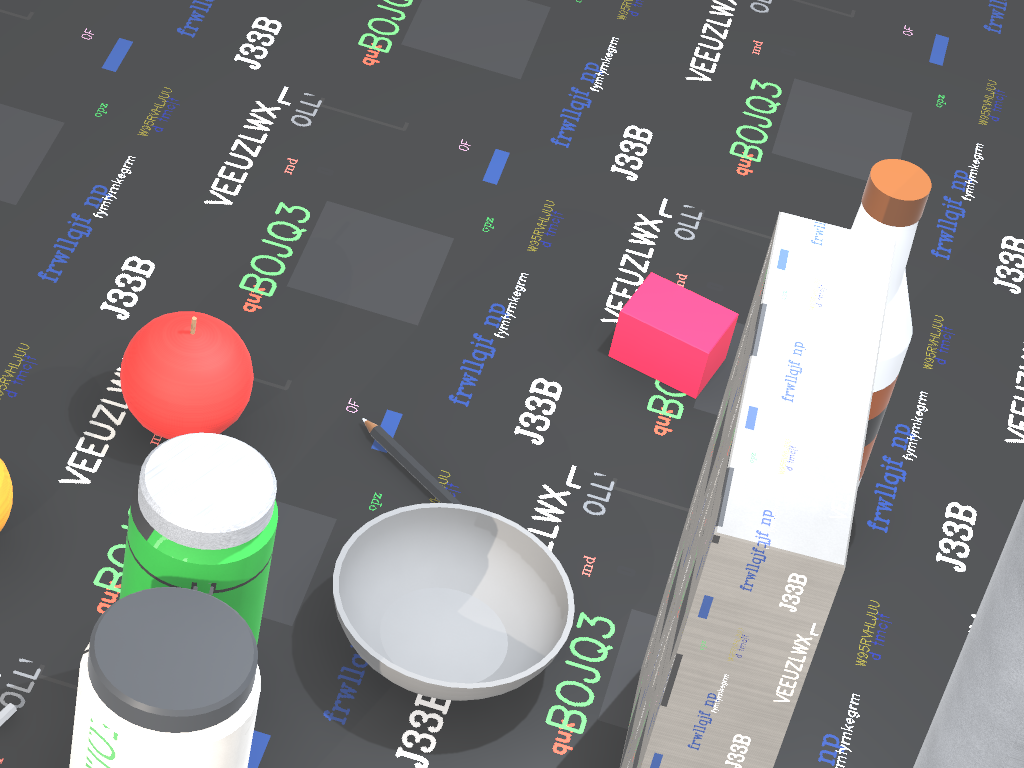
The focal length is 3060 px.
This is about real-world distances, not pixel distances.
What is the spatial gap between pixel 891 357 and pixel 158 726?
430 mm

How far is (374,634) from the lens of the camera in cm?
150.2

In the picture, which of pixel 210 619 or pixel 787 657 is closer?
pixel 787 657

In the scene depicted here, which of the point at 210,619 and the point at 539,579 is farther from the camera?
the point at 539,579

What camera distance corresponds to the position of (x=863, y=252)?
1.30m

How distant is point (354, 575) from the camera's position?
150.7 cm

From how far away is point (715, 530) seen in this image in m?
1.17

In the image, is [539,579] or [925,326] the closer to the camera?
[539,579]

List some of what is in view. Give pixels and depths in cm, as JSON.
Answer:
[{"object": "box", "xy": [767, 508], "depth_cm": 118.2}, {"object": "bowl", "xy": [452, 600], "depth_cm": 152.9}]

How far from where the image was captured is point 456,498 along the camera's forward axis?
1585 millimetres

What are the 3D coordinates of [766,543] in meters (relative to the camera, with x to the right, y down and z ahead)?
(0.097, 0.061, 1.169)

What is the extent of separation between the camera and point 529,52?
6.101 feet

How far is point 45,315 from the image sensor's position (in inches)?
64.17

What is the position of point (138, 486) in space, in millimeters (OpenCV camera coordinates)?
(-166, 46, 1357)

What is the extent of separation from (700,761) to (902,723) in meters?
0.29

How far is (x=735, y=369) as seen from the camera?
1.34m

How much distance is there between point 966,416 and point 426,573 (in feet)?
1.13

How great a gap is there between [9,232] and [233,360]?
0.19 metres
